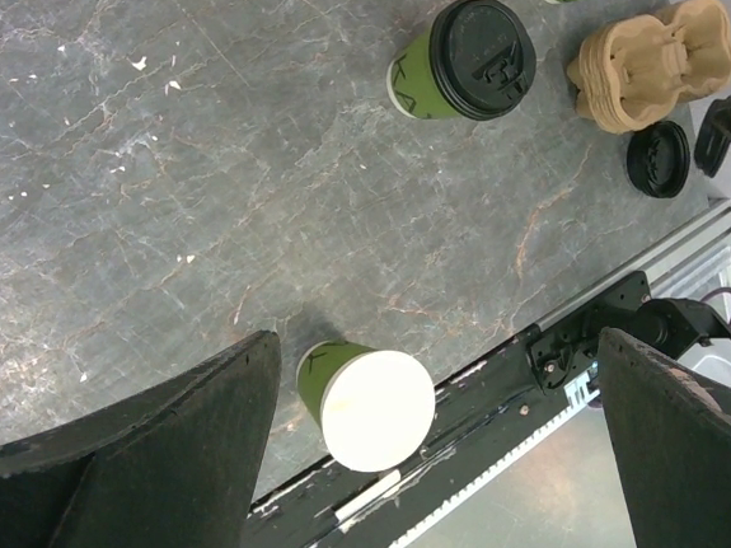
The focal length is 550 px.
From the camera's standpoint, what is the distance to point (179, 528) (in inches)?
3.82

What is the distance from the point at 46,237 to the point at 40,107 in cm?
8.7

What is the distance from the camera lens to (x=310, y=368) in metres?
0.453

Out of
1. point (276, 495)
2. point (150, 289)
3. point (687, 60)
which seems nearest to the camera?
point (150, 289)

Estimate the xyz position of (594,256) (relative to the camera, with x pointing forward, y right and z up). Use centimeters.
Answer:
(61.8, 27.0, 2.1)

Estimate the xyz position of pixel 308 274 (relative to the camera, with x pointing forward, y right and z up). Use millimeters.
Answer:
(483, -47, 0)

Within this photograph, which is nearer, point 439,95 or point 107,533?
point 107,533

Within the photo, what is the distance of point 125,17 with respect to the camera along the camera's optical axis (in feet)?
1.345

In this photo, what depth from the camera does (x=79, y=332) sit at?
16.55 inches

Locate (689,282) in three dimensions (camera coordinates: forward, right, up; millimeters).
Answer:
(697, 443, -12)

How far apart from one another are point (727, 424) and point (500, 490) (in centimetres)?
56.5

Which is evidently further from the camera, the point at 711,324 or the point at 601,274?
the point at 601,274

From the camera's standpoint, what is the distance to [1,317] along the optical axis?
40.2 centimetres

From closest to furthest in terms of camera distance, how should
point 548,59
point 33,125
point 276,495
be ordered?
point 33,125
point 276,495
point 548,59

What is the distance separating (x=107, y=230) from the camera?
42.1cm

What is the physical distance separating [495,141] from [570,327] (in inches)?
8.98

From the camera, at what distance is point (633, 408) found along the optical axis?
11.2 centimetres

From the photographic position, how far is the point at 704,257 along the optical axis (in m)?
0.706

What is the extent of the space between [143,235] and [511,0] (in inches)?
16.16

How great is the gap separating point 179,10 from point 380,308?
28.6cm

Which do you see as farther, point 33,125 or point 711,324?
point 711,324

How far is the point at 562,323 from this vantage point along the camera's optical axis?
60.0cm

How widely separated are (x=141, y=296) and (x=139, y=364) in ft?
0.167
